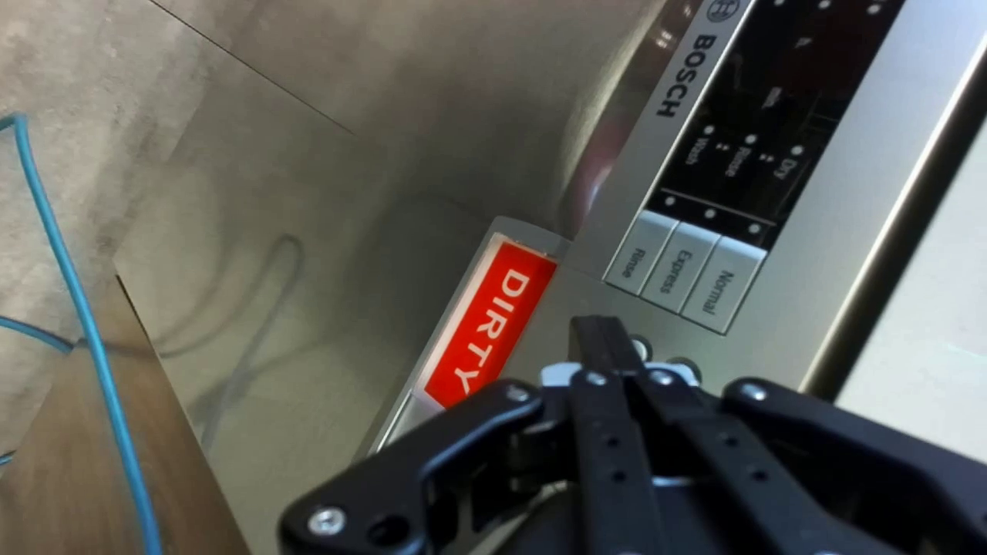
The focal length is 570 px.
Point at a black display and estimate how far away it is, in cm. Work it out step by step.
Position in the image: (800, 56)
Edges: (717, 72), (832, 134)
Size in pixels = √((832 − 717)² + (134 − 72)²) = 131 px
Actual size ≈ 4.7 cm
Distance from the camera = focal length × actual size / size in pixels = 570 × 4.7 / 131 = 20.5 cm
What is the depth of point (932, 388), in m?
0.148
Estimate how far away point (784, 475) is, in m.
0.089
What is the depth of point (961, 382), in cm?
14.5
